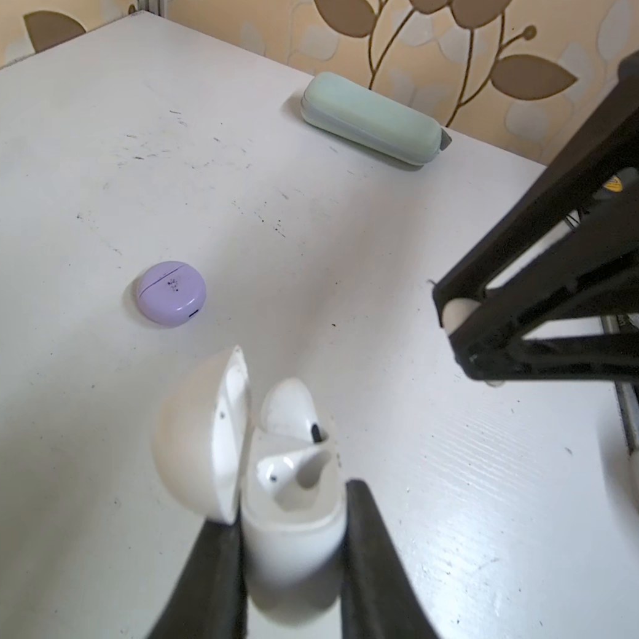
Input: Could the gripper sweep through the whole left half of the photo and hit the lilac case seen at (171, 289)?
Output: Yes
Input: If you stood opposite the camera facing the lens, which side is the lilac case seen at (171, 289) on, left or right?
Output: Right
